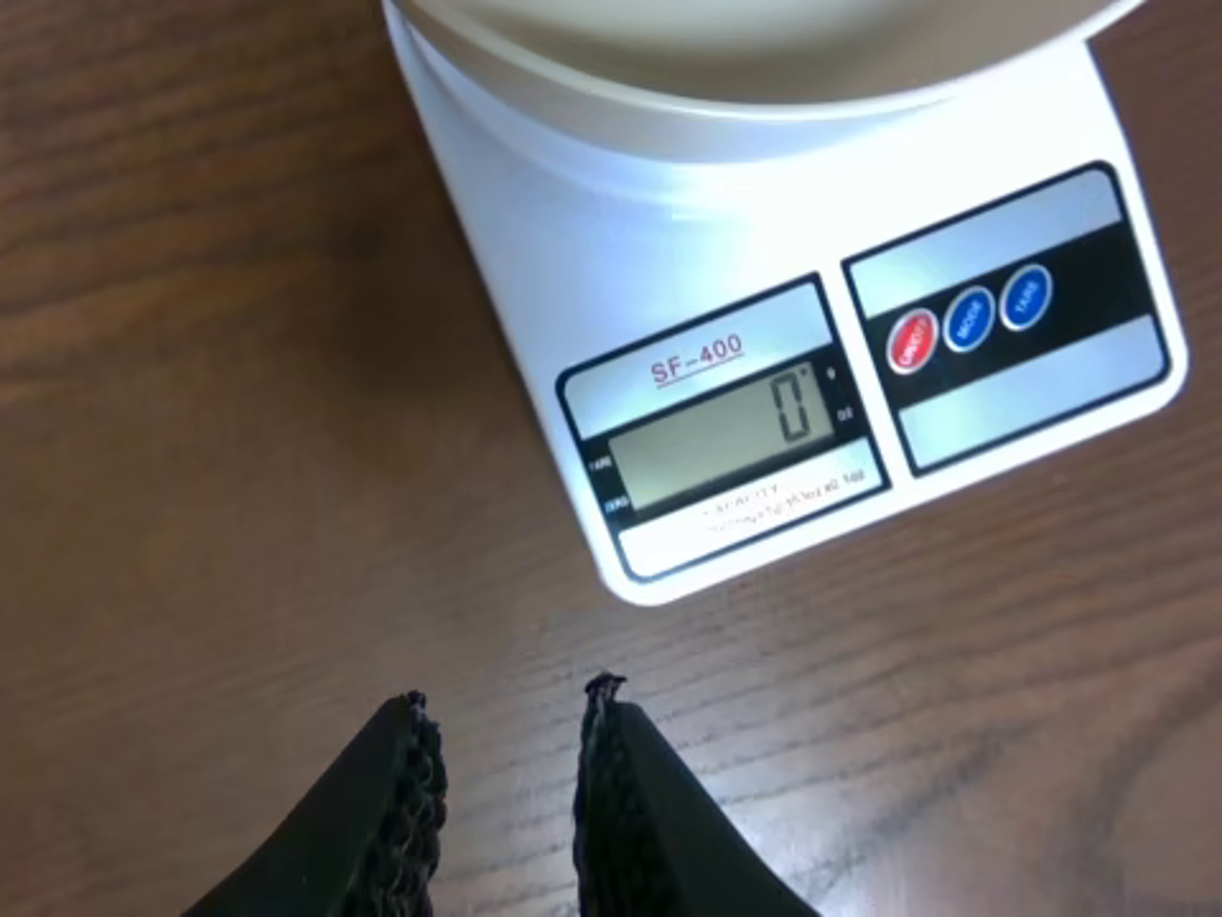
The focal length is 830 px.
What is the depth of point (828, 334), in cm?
19.5
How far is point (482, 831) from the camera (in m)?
0.216
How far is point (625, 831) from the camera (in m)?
0.079
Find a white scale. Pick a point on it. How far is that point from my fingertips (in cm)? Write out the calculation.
Where the fingertips would meet: pixel (508, 752), depth ≈ 9.5 cm
White scale: pixel (823, 329), depth ≈ 19.5 cm
Ahead = object depth − fingertip depth = 19.5 − 9.5 = 10.0 cm
Right of the fingertips ≈ 7.4 cm
Down from the fingertips ≈ -6.4 cm
Total distance = √(ahead² + right² + down²) = √(10.0² + 7.4² + (-6.4)²) = 14.0 cm
